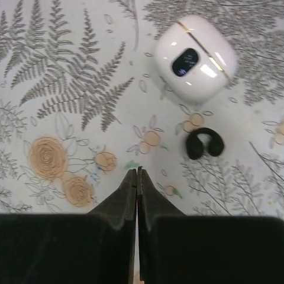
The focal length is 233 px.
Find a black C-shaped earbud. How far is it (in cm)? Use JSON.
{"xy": [205, 144], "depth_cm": 17.2}
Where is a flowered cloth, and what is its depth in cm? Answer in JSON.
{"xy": [122, 192], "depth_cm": 10.2}
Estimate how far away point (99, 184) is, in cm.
19.9
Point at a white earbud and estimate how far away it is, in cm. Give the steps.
Location: (195, 59)
Edge pixels: (169, 29), (220, 89)
Apparent size = √((220 - 169)² + (89 - 29)²) = 79 px
True size ≈ 5.1 cm
Distance from the camera = focal length × true size / apparent size = 233 × 5.1 / 79 = 15.0 cm
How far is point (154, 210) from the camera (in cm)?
8.2
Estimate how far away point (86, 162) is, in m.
0.200
